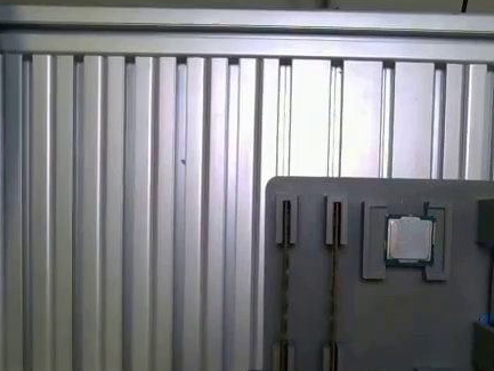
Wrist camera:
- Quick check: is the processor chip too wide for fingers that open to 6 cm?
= No
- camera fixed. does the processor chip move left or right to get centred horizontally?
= left
